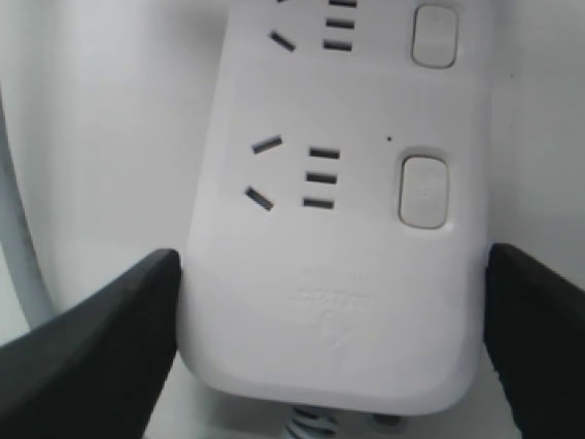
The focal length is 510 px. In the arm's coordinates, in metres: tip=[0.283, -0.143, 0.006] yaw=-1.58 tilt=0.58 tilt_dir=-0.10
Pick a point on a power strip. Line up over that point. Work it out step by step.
Power strip: pixel (335, 261)
Going straight down, the gripper lands at: (335, 304)
Error right in the picture ≈ 0.000 m
Error up in the picture ≈ 0.010 m
Picture right, in the arm's axes = (cos(yaw), sin(yaw)) = (cos(-1.58), sin(-1.58)) = (-0.009, -1.000)
Picture up, in the arm's axes = (-sin(yaw), cos(yaw)) = (1.000, -0.009)
Move = error right × picture right + error up × picture up = 0.000 × (-0.009, -1.000) + 0.010 × (1.000, -0.009) = (0.010, 0.000) m
Target = tip + move = (0.283, -0.143) + (0.010, 0.000) = (0.293, -0.143) m
Distance to move = √(0.010² + 0.000²) = 0.010 m
Lined up already (within 0.02 m)? 0.010 < 0.02, so yes
